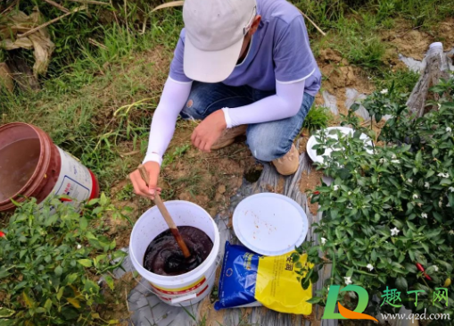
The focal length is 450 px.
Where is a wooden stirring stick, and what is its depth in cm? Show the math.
Pixel: (166, 214)
Edges: (139, 165), (188, 257)
Size in pixels = sqrt((188 - 139)^2 + (257 - 165)^2) = 104 px
Real size: about 31.6 cm
Distance = focal length * real size / size in pixels = 450 * 31.6 / 104 = 136.7 cm
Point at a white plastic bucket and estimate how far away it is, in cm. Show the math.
Pixel: (189, 280)
Edges: (164, 203), (189, 305)
Size in pixels = sqrt((189 - 164)^2 + (305 - 203)^2) = 105 px
Real size: about 34.7 cm
Distance = focal length * real size / size in pixels = 450 * 34.7 / 105 = 148.7 cm
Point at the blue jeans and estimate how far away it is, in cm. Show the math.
Pixel: (255, 133)
Edges: (191, 92), (294, 137)
Size in pixels = sqrt((294 - 191)^2 + (137 - 92)^2) = 112 px
Real size: about 44.1 cm
Distance = focal length * real size / size in pixels = 450 * 44.1 / 112 = 177.2 cm
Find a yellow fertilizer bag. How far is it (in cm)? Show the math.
Pixel: (261, 282)
Edges: (221, 271), (311, 296)
Size in pixels = sqrt((311 - 221)^2 + (296 - 271)^2) = 93 px
Real size: about 32.4 cm
Distance = focal length * real size / size in pixels = 450 * 32.4 / 93 = 156.8 cm
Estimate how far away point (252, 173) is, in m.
1.91
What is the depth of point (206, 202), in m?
1.84
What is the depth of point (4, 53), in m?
2.30
